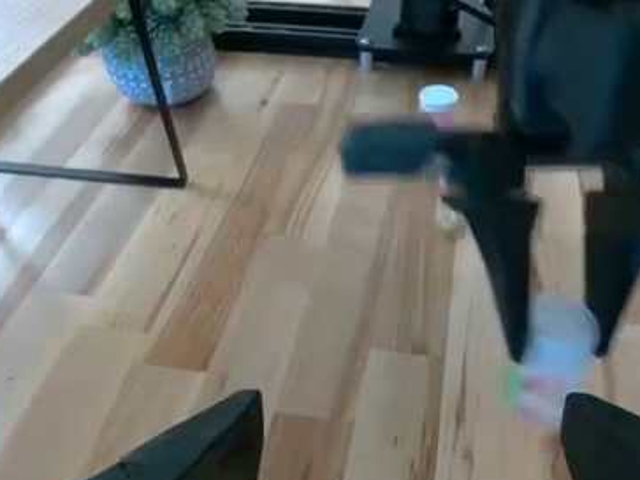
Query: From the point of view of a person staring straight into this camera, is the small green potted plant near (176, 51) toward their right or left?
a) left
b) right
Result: b
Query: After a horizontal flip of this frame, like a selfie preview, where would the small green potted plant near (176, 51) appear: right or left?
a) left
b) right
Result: b
